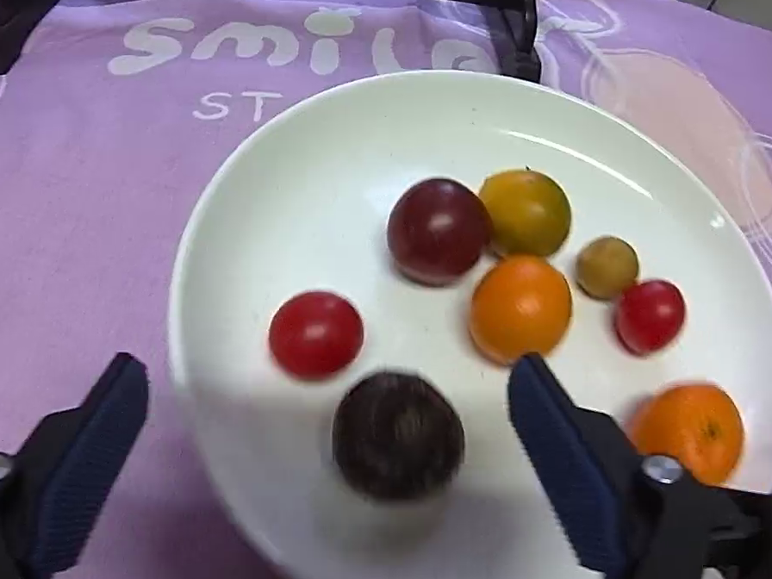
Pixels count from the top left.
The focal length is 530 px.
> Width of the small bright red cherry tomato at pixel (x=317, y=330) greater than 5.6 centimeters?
nope
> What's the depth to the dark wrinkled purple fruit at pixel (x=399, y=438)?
14.5 centimeters
